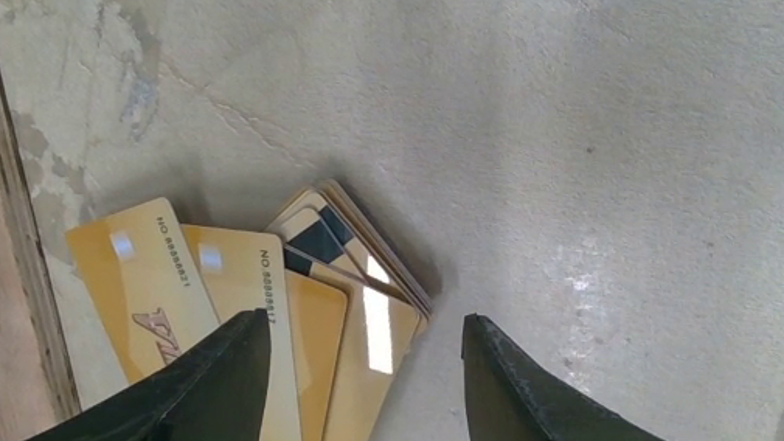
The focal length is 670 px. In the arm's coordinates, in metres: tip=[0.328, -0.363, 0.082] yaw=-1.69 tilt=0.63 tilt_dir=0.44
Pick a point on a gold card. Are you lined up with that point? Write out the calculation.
Gold card: at (317, 303)
Where the gripper would land, going straight down: (448, 232)
Offset right in the image ≈ -0.034 m
Offset up in the image ≈ -0.020 m
Image right, in the arm's axes = (cos(yaw), sin(yaw)) = (cos(-1.69), sin(-1.69)) = (-0.119, -0.993)
Image up, in the arm's axes = (-sin(yaw), cos(yaw)) = (0.993, -0.119)
Move = offset right × image right + offset up × image up = -0.034 × (-0.119, -0.993) + (-0.020) × (0.993, -0.119) = (-0.016, 0.036) m
New position = tip + move = (0.328, -0.363) + (-0.016, 0.036) = (0.312, -0.327) m
Length of the move = √((-0.016)² + 0.036²) = 0.039 m
Lined up (within 0.02 m)? 0.039 ≥ 0.02, so no
